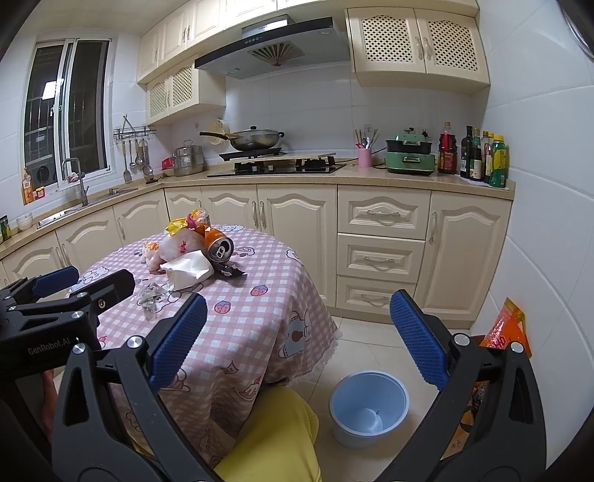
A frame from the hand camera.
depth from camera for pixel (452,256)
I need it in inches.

33.8 inches.

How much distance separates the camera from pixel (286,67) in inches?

52.7 inches.

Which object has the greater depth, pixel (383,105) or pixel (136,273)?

Pixel (383,105).

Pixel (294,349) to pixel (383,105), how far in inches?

55.8 inches.

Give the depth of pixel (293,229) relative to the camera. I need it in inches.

44.3 inches.

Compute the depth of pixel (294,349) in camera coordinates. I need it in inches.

13.8 inches.

